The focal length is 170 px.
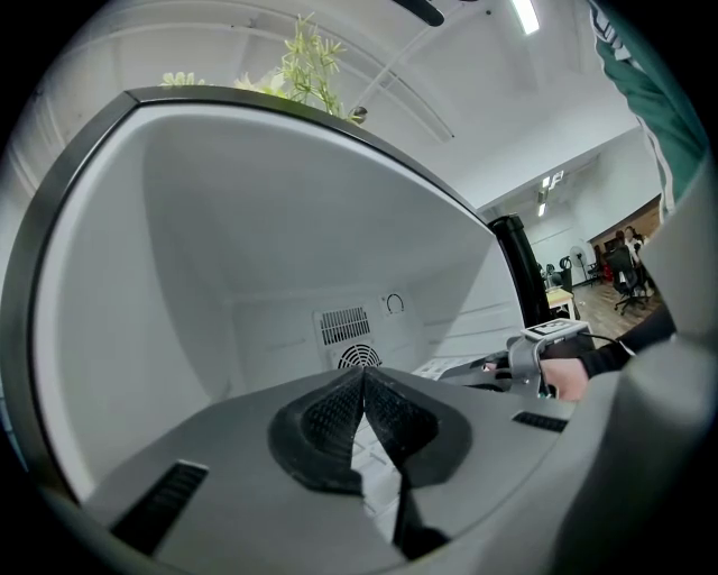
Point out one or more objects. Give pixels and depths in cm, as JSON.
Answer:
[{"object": "round vent", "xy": [357, 357], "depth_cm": 24.8}]

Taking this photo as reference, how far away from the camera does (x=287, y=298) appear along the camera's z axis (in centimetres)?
22.4

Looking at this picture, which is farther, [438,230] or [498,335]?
[498,335]

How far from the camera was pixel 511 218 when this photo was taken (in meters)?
0.21

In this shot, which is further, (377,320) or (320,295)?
(377,320)

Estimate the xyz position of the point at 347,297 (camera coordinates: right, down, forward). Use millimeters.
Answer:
(-20, 21, 282)

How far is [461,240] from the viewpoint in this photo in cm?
19.1

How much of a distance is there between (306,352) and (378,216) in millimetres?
197

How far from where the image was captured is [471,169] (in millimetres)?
1871

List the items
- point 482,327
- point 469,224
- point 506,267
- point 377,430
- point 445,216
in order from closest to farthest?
1. point 377,430
2. point 445,216
3. point 469,224
4. point 506,267
5. point 482,327

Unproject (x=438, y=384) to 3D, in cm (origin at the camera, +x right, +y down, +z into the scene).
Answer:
(4.0, 5.1, 7.4)

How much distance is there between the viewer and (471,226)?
16.4cm

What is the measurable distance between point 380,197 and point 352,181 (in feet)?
0.07

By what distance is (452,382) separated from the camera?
0.18m

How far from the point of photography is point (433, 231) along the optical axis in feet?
0.50

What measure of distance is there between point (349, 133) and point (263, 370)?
0.791 ft

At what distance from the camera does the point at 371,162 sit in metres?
0.07

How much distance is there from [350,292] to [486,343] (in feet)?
0.82
